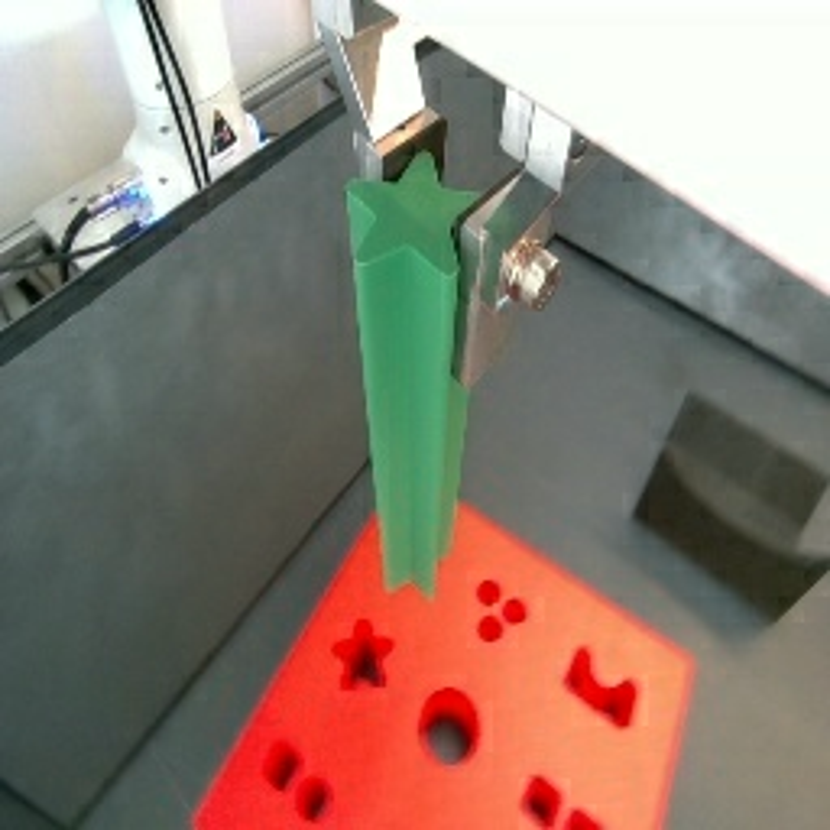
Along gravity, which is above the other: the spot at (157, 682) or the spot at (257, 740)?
The spot at (257, 740)

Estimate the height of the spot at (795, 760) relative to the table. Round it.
0 inches

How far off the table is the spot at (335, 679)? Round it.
2 inches

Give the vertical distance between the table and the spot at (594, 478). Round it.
0 inches

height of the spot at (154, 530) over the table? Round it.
3 inches

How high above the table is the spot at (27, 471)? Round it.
5 inches

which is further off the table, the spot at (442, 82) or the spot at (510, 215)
The spot at (510, 215)

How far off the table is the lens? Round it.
15 inches

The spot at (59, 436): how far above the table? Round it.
5 inches

